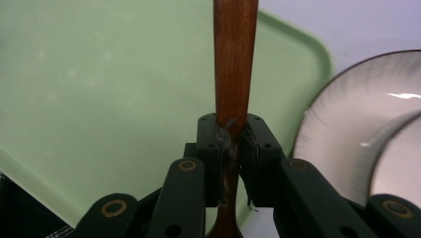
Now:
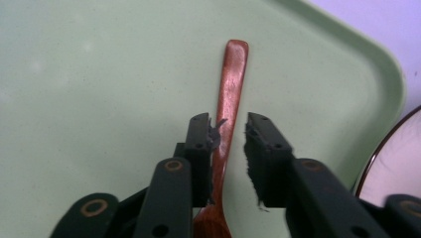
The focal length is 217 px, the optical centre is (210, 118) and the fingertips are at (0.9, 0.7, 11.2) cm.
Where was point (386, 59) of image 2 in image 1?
[319, 46]
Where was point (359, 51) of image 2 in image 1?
[302, 41]
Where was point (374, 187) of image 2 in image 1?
[313, 138]
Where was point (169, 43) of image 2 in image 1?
[165, 48]
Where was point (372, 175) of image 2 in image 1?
[308, 125]
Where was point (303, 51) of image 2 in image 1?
[261, 45]
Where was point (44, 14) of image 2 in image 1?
[74, 35]
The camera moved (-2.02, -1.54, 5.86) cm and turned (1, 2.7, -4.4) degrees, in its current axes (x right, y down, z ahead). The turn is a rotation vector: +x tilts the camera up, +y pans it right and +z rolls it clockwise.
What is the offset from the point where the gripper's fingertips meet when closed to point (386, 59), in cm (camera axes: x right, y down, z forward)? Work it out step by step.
Same point in image 1: (319, 46)
Lens distortion: small
Corrected for the turn = (319, 46) rotated by (-1, -2.7, 4.4) degrees = (311, 60)
Parallax in x = 311 − 386 = -75 px
Pixels from centre = 311 − 210 = 101 px
Depth = (focal length × move right − pixels from centre × move ahead) ÷ parallax = (217 × (-2.02) − 101 × 5.86) ÷ (-75) = (-438.34 − 591.86) ÷ (-75) = -1030.2 ÷ (-75) = 13.7 cm
Right of the camera ≈ 11.3 cm
Down from the camera ≈ -3.8 cm
Offset = (right, down, depth) − fingertips = (11.3, -3.8, 13.7) − (0.9, 0.7, 11.2) = (10.4, -4.5, 2.5) cm
Between the fingers? no
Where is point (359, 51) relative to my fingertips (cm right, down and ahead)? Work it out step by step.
Same point in image 1: (302, 41)
Lens distortion: small
Corrected for the turn = (302, 41) rotated by (-1, -2.7, 4.4) degrees = (295, 53)
Parallax in x = 295 − 359 = -64 px
Pixels from centre = 295 − 210 = 85 px
Depth = (focal length × move right − pixels from centre × move ahead) ÷ parallax = (217 × (-2.02) − 85 × 5.86) ÷ (-64) = (-438.34 − 498.1) ÷ (-64) = -936.44 ÷ (-64) = 14.6 cm
Right of the camera ≈ 10.2 cm
Down from the camera ≈ -4.6 cm
Offset = (right, down, depth) − fingertips = (10.2, -4.6, 14.6) − (0.9, 0.7, 11.2) = (9.3, -5.3, 3.4) cm
Between the fingers? no
